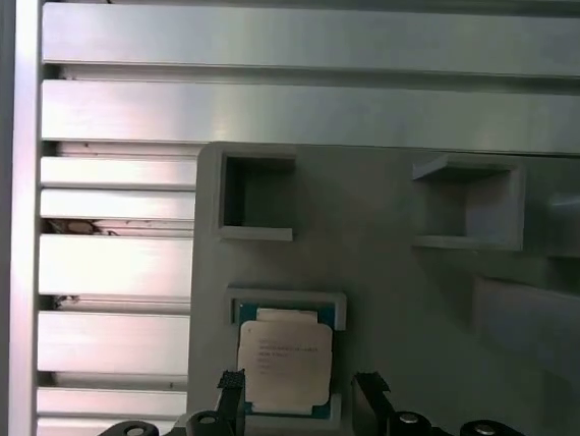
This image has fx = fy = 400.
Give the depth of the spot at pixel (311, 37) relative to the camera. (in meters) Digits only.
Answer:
0.208
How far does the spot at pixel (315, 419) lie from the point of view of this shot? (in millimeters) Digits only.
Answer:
186
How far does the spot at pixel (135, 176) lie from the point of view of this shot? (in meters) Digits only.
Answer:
0.204
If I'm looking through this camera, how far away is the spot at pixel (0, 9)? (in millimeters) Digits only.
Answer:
204
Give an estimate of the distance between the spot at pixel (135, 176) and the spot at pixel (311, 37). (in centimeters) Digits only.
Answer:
11.5
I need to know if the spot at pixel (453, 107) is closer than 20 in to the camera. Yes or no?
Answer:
Yes
